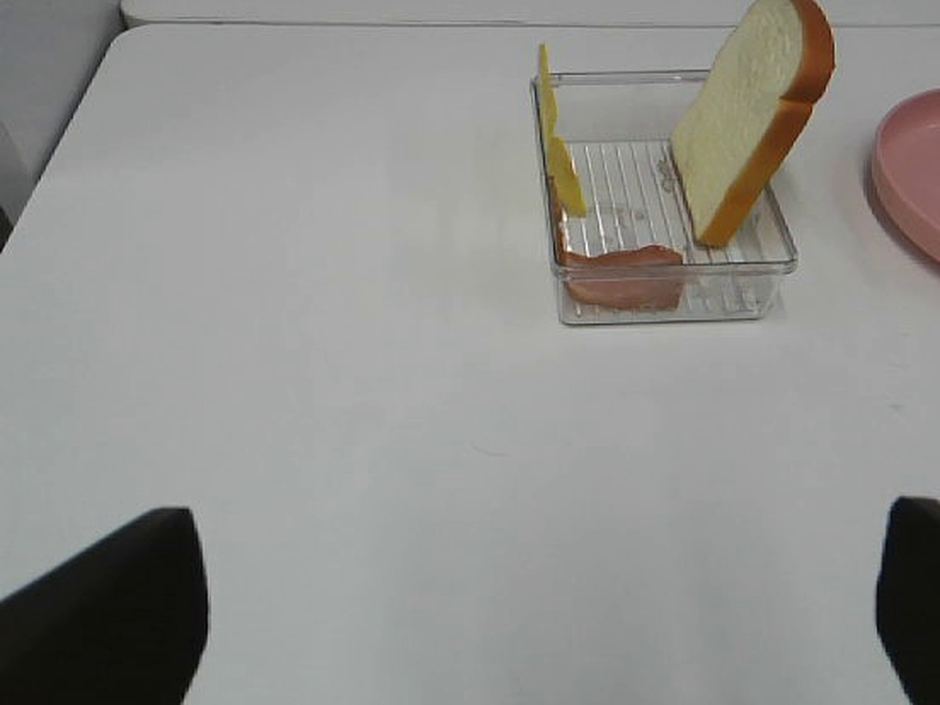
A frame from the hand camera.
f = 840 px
Robot, how far are your fingertips from the bread slice at (746, 114)? Roughly is fine. About 41cm
